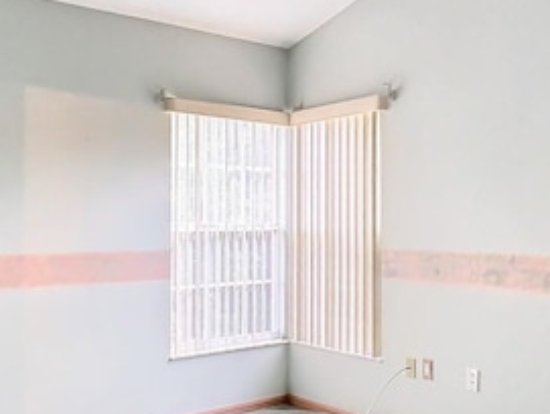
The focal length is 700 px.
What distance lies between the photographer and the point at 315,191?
4795mm

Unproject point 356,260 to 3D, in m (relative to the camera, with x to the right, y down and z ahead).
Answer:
(0.53, 0.35, 4.44)

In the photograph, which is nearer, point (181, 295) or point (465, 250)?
point (465, 250)

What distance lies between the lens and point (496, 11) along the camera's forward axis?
3642mm

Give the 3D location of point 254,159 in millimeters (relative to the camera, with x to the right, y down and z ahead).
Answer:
(-133, -330, 4931)

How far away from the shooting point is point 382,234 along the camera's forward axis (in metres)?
4.27

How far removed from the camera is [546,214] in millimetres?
3391

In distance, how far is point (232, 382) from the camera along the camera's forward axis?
15.5ft

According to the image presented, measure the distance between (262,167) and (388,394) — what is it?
179 cm

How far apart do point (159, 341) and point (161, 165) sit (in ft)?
3.65

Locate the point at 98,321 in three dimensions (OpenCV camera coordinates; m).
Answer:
(-1.04, 0.69, 4.22)

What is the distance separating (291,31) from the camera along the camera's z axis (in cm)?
483

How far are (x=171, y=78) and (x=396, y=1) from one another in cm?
149

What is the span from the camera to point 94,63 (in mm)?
4254

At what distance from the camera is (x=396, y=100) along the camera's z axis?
4.20m

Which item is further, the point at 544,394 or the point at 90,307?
the point at 90,307

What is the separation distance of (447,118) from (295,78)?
1462 mm

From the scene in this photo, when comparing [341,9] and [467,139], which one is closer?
[467,139]

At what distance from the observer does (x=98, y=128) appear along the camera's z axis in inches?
167

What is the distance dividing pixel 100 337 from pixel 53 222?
0.74 meters

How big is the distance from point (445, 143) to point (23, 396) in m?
2.75
